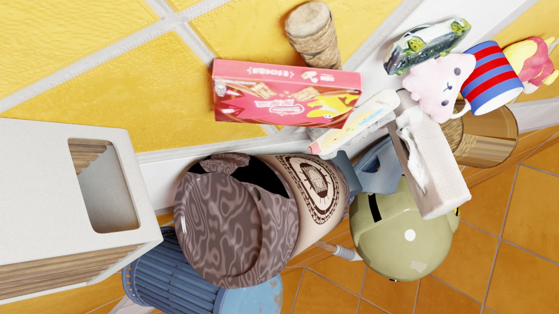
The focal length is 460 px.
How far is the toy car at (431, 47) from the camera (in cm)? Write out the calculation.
Opposite edges: (383, 65), (471, 25)
True size: about 10.6 cm
Apparent size = sqrt((471 - 383)^2 + (65 - 25)^2) = 97 px
Depth = focal length * true size / apparent size = 460 * 10.6 / 97 = 50.3 cm
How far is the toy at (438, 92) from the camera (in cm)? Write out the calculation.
Opposite edges: (402, 80), (466, 79)
True size: about 8.3 cm
Apparent size = sqrt((466 - 402)^2 + (80 - 79)^2) = 64 px
Depth = focal length * true size / apparent size = 460 * 8.3 / 64 = 59.7 cm
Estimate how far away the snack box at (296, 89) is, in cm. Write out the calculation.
Opposite edges: (212, 89), (357, 102)
True size: about 13.9 cm
Apparent size = sqrt((357 - 212)^2 + (102 - 89)^2) = 146 px
Depth = focal length * true size / apparent size = 460 * 13.9 / 146 = 43.8 cm
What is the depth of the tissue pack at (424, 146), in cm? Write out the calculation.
Opposite edges: (397, 91), (448, 212)
True size: about 18.9 cm
Apparent size = sqrt((448 - 397)^2 + (212 - 91)^2) = 131 px
Depth = focal length * true size / apparent size = 460 * 18.9 / 131 = 66.4 cm
